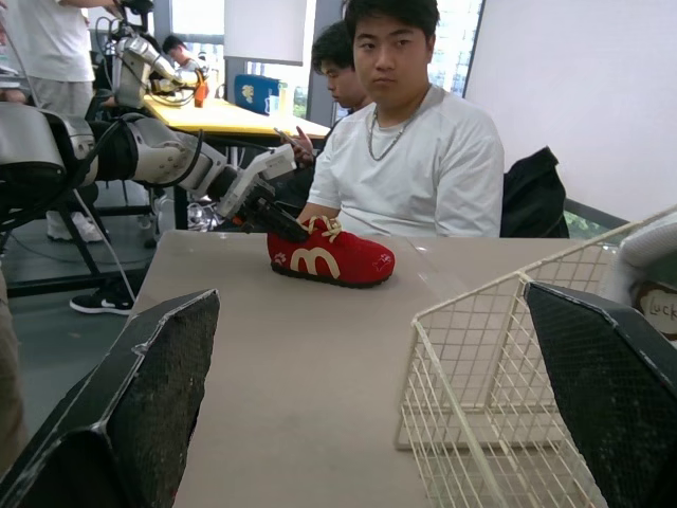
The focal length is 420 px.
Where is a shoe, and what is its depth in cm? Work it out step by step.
Pixel: (334, 256)
Edges: (268, 239), (394, 263)
Size in pixels = sqrt((394 - 268)^2 + (263 - 239)^2) = 128 px
Actual size: about 15.5 cm
Distance = focal length * actual size / size in pixels = 420 * 15.5 / 128 = 50.9 cm
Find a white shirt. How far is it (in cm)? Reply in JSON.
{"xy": [436, 185], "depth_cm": 85.5}
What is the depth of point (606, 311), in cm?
7.3
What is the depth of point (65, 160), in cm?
38.4
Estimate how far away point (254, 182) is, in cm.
51.0
